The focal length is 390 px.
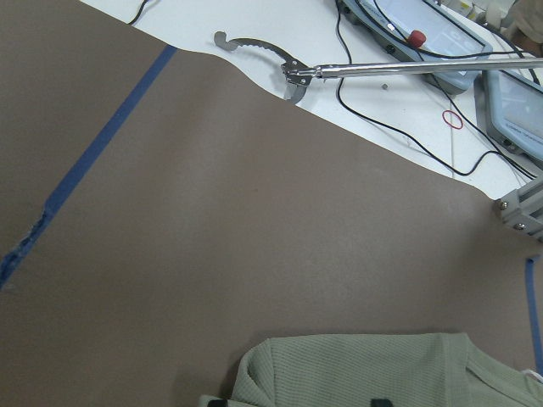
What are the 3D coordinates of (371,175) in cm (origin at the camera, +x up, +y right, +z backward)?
(2.8, 9.4, -37.3)

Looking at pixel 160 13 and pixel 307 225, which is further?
pixel 160 13

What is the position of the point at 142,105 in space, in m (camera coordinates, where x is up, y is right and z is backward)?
(0.081, -0.105, -0.320)

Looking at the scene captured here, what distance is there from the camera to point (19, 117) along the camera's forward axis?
0.905 ft

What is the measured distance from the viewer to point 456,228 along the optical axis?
1.241 ft

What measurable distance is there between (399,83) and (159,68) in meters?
0.463

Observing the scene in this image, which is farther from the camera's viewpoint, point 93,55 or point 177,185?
point 93,55

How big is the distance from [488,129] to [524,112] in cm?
10.7

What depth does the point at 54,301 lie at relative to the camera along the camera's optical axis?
0.740 feet

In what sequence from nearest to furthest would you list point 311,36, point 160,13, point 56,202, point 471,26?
point 56,202 < point 160,13 < point 311,36 < point 471,26

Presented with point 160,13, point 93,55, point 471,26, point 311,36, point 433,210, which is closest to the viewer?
point 93,55

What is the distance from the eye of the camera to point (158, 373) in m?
0.226

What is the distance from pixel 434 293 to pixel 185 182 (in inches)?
8.75

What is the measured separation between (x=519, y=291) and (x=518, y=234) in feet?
0.216

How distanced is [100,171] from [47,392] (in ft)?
0.464

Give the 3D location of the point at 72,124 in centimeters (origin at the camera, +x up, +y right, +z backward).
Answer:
(6.0, -14.6, -28.8)

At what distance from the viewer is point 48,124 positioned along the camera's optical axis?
0.924 ft

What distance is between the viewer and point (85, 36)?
0.336 meters

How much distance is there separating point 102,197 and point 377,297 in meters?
0.215

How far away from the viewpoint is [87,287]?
23.5 centimetres

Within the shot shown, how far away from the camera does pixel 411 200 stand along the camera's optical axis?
0.375m

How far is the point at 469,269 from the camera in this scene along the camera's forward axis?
1.170 ft

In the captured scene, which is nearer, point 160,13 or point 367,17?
point 160,13
